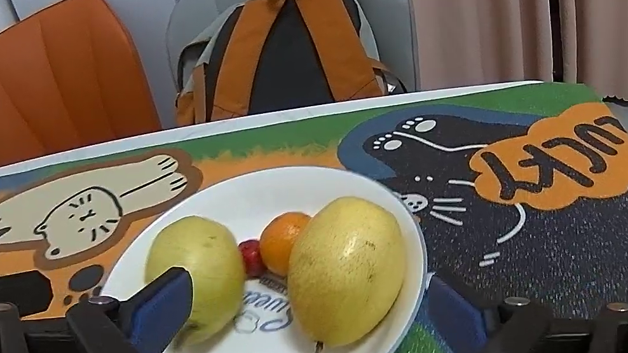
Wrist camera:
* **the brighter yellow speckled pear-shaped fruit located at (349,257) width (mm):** 60
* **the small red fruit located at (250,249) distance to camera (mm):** 304
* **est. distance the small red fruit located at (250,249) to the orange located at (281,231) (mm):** 32
